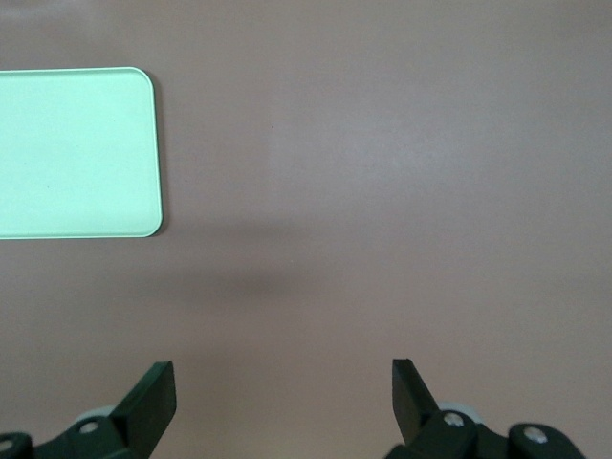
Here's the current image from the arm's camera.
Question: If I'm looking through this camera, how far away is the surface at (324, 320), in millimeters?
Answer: 616 millimeters or so.

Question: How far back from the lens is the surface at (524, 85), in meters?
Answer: Roughly 0.554 meters.

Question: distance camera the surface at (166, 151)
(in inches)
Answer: Its depth is about 23.2 inches.

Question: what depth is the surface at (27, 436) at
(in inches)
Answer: The depth is 3.9 inches.

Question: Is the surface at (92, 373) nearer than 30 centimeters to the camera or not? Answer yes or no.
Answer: No

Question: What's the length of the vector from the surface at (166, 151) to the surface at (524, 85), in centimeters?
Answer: My estimate is 56.2 centimeters.

